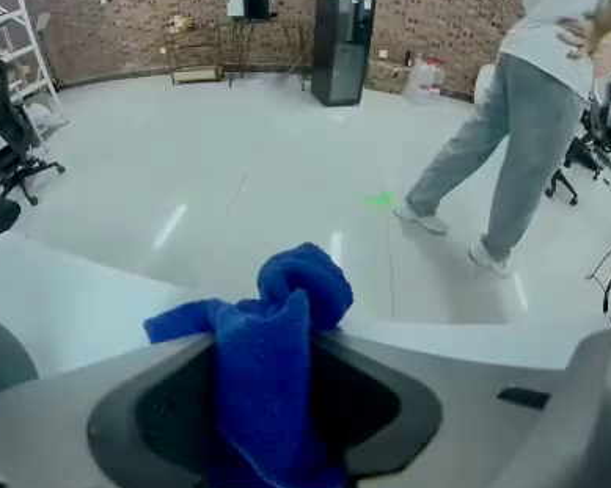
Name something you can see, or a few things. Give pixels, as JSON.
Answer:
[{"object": "crumpled blue terry cloth", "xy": [291, 300]}]

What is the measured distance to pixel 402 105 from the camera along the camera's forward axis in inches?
94.01

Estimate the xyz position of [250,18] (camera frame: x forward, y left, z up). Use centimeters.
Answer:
(157.0, 41.1, 209.2)

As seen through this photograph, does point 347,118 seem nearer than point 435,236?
No

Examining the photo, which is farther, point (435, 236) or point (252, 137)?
point (252, 137)

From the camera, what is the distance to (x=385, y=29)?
229.9 cm

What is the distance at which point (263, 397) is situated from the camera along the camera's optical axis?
0.076 metres

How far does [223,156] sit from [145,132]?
91.3cm

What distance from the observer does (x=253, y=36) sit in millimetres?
2491

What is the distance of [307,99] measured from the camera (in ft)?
7.281

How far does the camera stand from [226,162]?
4.749 ft

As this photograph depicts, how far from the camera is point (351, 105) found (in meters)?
2.207

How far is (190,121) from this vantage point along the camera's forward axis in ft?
5.782

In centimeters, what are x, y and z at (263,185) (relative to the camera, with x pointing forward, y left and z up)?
(134.7, 24.4, 34.2)

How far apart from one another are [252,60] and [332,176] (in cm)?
269.1

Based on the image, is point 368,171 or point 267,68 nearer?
point 368,171

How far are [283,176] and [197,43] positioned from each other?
9.673ft

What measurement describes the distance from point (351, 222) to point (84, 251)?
56.32 inches
